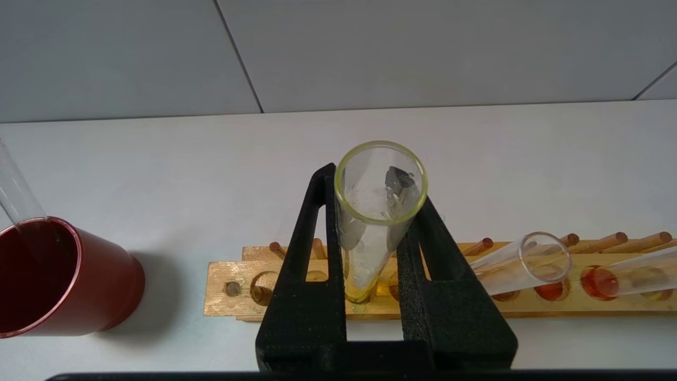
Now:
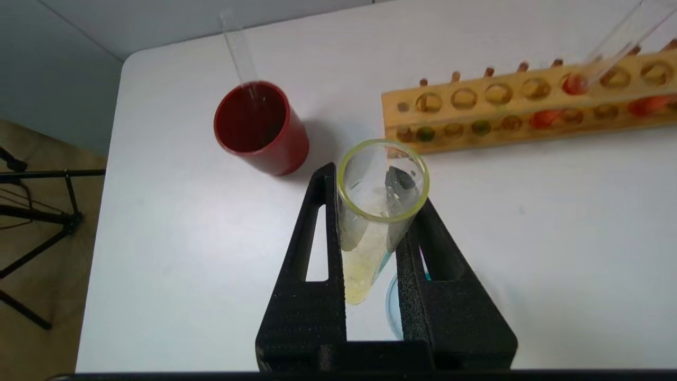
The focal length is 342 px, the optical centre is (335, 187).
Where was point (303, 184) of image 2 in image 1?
[126, 345]
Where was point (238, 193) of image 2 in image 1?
[32, 350]
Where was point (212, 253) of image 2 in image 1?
out of view
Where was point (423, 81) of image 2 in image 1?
[275, 245]
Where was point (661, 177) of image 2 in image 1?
out of view
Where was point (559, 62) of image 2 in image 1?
hidden
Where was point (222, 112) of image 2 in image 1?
out of view
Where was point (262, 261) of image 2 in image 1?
out of view
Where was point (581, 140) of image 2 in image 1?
hidden
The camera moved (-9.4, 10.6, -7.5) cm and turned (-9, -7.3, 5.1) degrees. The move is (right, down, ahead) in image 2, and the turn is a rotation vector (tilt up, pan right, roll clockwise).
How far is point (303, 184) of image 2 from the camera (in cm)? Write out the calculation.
Match in image 1: (126, 345)
Lens distortion: small
Corrected for the turn = (126, 345) rotated by (9, 7.3, -5.1) degrees = (202, 290)
Disparity in y = 290 − 184 = 106 px
Pixels from centre = 290 − 187 = 103 px
Depth = (focal length × move down − pixels from centre × move ahead) ÷ disparity = (342 × 10.6 − 103 × (-7.5)) ÷ 106 = (3625.2 − (-772.5)) ÷ 106 = 4397.7 ÷ 106 = 41.5 cm
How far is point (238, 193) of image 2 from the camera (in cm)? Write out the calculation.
Match in image 1: (32, 350)
Lens distortion: small
Corrected for the turn = (32, 350) rotated by (9, 7.3, -5.1) degrees = (128, 297)
Disparity in x = 128 − 238 = -110 px
Pixels from centre = 128 − 335 = -207 px
Depth = (focal length × move right − pixels from centre × move ahead) ÷ disparity = (342 × (-9.4) − (-207) × (-7.5)) ÷ (-110) = (-3214.8 − 1552.5) ÷ (-110) = -4767.3 ÷ (-110) = 43.3 cm
